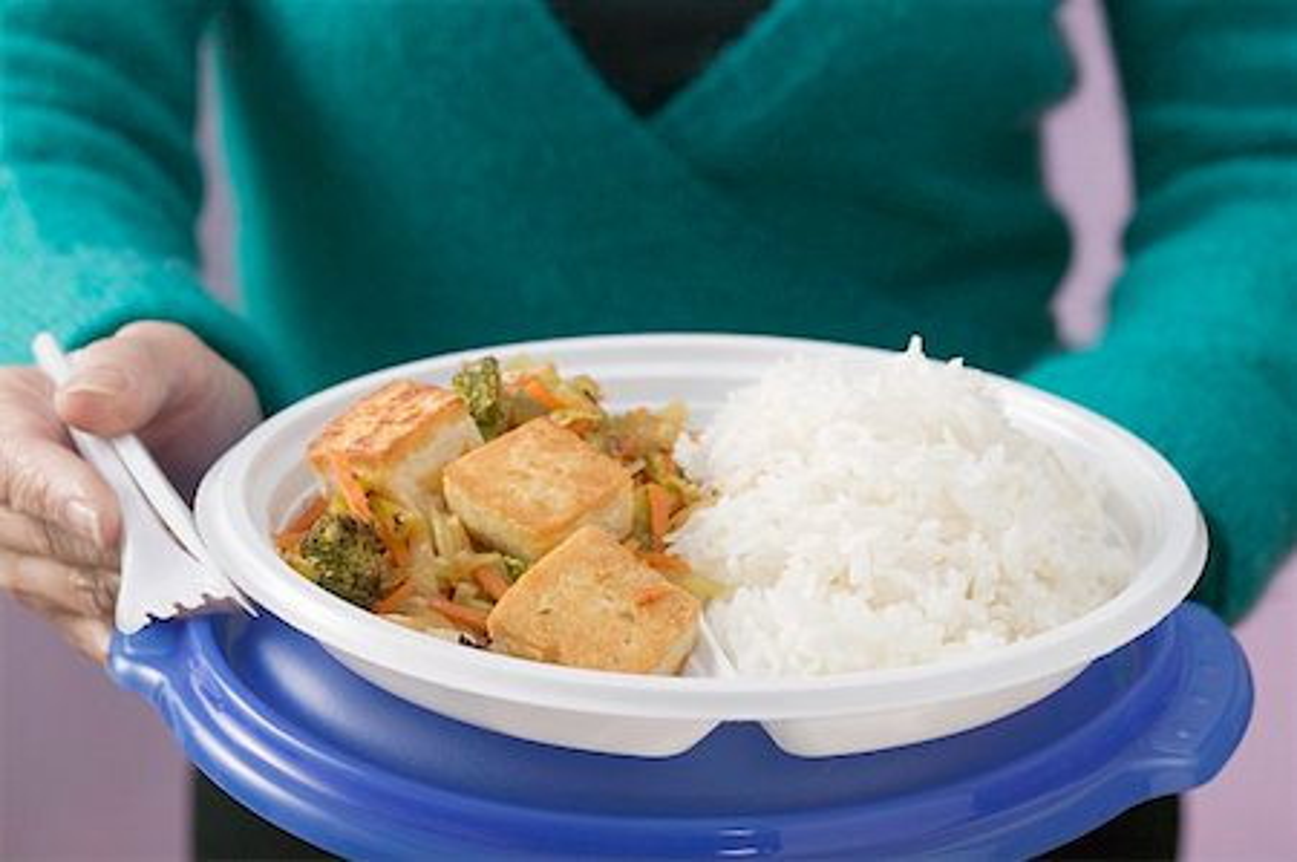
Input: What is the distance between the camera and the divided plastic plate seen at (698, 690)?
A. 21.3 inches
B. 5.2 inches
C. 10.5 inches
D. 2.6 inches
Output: A
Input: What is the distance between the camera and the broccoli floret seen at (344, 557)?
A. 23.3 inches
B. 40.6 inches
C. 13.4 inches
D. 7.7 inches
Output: A
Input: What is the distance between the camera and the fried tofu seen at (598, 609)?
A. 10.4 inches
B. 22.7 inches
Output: B
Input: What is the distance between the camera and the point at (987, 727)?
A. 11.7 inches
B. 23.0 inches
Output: B
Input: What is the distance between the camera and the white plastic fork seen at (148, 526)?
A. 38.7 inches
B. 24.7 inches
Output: B
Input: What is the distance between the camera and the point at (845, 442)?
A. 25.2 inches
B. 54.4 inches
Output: A
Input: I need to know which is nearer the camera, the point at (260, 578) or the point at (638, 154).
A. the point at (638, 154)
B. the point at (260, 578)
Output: B
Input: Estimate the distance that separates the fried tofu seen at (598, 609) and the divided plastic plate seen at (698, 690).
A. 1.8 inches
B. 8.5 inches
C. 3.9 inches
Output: A
